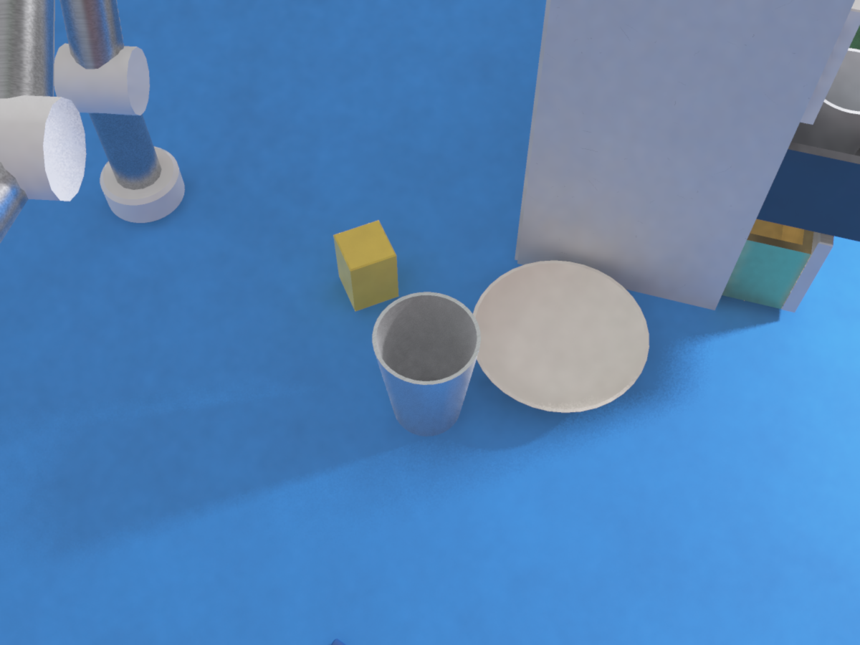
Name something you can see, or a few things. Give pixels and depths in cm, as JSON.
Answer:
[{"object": "cup", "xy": [426, 354], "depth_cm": 83.1}, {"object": "bowl", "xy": [560, 336], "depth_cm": 87.9}]

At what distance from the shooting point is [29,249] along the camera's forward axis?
93.8cm

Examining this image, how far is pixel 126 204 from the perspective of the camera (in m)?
0.927

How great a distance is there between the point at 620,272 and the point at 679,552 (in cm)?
25.9

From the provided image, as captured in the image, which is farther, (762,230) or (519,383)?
(762,230)

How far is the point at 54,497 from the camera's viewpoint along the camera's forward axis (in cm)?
80.2

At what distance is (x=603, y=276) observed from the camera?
2.883ft

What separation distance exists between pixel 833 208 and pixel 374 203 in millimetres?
425

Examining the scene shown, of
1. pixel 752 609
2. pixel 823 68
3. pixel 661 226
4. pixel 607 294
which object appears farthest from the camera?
pixel 607 294

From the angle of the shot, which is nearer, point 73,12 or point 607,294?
point 73,12

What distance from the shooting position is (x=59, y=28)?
1.104 m

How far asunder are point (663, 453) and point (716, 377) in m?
0.093

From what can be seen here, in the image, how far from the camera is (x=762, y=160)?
0.731m

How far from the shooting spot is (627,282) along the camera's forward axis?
2.959 feet

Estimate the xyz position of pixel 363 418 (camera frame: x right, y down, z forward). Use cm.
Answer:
(-5.7, 8.3, 84.0)

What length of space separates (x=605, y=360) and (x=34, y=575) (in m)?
0.506

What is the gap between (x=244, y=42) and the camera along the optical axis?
3.580ft

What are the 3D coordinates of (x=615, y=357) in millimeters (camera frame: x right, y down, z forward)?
(164, 31, 861)
